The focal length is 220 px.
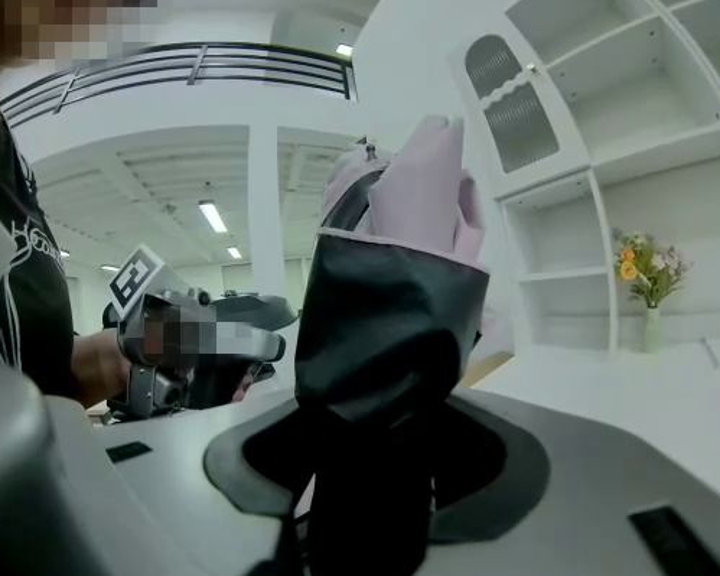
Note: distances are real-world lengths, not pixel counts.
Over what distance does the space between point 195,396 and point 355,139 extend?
2162mm

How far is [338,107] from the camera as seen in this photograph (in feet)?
5.39

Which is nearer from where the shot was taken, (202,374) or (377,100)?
(202,374)

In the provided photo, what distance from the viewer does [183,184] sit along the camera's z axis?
84.72 inches

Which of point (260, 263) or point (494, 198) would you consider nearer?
point (494, 198)

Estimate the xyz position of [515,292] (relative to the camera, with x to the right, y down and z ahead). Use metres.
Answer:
(0.501, 0.020, 0.607)

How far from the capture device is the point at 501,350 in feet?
2.94

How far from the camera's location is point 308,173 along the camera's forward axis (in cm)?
258.2

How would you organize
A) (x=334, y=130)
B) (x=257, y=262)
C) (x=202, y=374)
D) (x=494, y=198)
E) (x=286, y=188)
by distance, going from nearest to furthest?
(x=202, y=374), (x=494, y=198), (x=257, y=262), (x=334, y=130), (x=286, y=188)

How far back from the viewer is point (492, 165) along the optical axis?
1.892 feet

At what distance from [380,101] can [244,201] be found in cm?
240.3

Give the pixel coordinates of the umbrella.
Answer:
[391,293]

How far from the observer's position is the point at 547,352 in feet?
1.81

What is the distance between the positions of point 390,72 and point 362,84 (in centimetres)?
61.1

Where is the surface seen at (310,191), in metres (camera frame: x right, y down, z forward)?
(-0.751, -1.447, 3.060)

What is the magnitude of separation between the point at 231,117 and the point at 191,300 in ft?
6.21

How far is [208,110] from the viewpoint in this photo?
1.19 metres

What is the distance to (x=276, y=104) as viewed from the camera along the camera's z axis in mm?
1408
